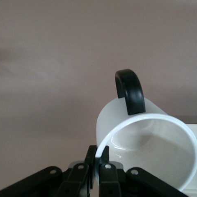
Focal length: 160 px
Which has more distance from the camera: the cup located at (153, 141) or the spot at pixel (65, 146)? spot at pixel (65, 146)
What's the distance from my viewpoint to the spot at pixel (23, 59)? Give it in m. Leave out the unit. 0.465
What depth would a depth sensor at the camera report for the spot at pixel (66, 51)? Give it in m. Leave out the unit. 0.451
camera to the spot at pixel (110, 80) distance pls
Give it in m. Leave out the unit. 0.447
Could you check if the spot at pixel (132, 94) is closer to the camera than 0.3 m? yes
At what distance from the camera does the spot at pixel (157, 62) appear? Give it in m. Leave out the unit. 0.430
